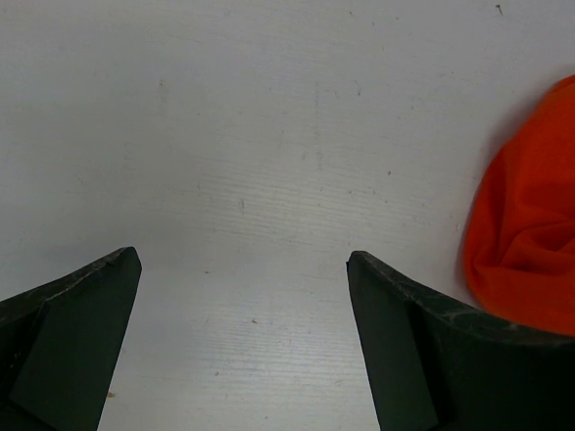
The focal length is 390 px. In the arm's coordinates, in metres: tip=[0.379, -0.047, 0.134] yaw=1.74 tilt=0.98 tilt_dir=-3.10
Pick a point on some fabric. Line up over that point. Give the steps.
Fabric: pixel (520, 240)
Spot straight below the gripper: (216, 252)
Error right in the picture ≈ 0.202 m
Error up in the picture ≈ 0.008 m
Picture right, in the arm's axes = (cos(yaw), sin(yaw)) = (cos(1.74), sin(1.74)) = (-0.168, 0.986)
Picture up, in the arm's axes = (-sin(yaw), cos(yaw)) = (-0.986, -0.168)
Move = error right × picture right + error up × picture up = 0.202 × (-0.168, 0.986) + 0.008 × (-0.986, -0.168) = (-0.042, 0.198) m
New position = tip + move = (0.379, -0.047) + (-0.042, 0.198) = (0.337, 0.151) m
Length of the move = √((-0.042)² + 0.198²) = 0.202 m
Already lined up (within 0.02 m)? 0.202 ≥ 0.02, so no
